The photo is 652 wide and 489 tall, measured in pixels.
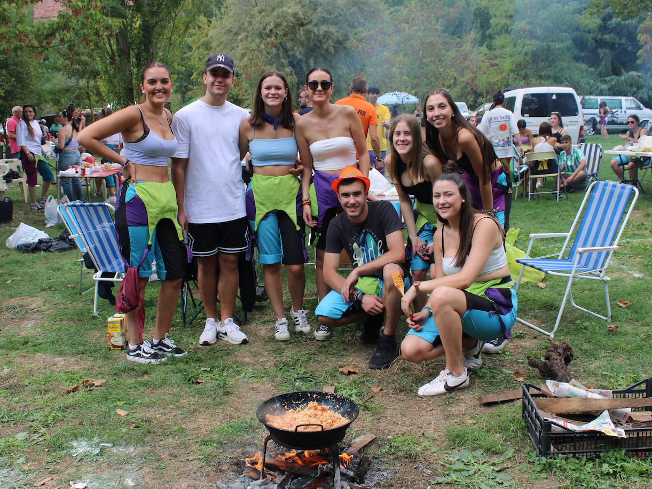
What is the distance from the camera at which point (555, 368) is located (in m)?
3.54

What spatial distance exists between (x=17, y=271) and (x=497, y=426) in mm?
5989

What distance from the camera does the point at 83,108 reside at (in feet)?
88.2

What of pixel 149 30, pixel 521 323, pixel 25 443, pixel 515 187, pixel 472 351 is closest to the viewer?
pixel 25 443

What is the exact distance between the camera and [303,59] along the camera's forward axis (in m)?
27.9

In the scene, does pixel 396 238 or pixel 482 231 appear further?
pixel 396 238

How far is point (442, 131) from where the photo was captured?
4142mm

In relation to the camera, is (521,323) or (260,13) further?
(260,13)

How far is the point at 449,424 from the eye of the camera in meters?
3.23

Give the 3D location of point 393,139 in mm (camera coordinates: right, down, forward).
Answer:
(482, -755, 4180)

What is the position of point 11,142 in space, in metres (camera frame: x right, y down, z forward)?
(-6.26, -2.04, 11.62)

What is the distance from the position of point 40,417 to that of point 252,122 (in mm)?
2389

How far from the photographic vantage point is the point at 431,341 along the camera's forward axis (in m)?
3.65

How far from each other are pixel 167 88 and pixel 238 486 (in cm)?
256

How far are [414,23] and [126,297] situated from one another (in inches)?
1057

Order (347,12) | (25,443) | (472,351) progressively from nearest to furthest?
1. (25,443)
2. (472,351)
3. (347,12)

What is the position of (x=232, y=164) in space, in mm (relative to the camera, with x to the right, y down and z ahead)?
(-684, -588, 4273)

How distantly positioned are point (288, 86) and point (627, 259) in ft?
13.9

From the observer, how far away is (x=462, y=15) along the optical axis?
37.9 meters

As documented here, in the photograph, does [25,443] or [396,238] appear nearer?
[25,443]

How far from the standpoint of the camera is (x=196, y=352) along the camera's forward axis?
172 inches

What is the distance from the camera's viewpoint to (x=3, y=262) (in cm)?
731

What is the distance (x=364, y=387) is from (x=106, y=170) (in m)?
7.29
